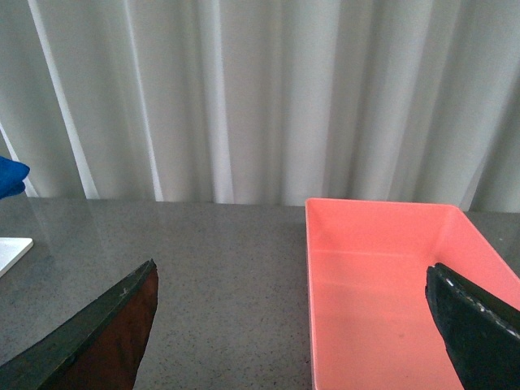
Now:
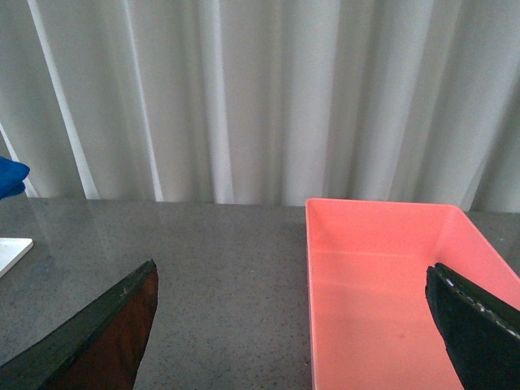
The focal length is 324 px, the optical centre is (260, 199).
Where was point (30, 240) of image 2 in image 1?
[30, 240]
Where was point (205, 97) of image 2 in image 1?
[205, 97]
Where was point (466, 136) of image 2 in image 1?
[466, 136]
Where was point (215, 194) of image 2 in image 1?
[215, 194]
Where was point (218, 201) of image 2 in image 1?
[217, 201]
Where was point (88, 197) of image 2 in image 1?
[88, 197]
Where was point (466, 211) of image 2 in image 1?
[466, 211]
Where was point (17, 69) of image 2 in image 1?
[17, 69]
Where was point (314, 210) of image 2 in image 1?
[314, 209]
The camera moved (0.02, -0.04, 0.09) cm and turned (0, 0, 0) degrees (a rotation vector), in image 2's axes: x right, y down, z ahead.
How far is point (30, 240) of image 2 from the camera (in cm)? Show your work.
Same point in image 1: (30, 240)
Lens distortion: small
Corrected for the turn = (30, 240) rotated by (0, 0, 0) degrees = (30, 240)
Parallax in x = 30 - 30 = 0 px, too small to triangulate
Estimated depth ~ 59.7 cm
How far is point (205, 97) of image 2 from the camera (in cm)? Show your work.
Same point in image 1: (205, 97)
Lens distortion: small
Corrected for the turn = (205, 97) rotated by (0, 0, 0) degrees = (205, 97)
Parallax in x = 205 - 205 = 0 px, too small to triangulate
Estimated depth ~ 65.1 cm
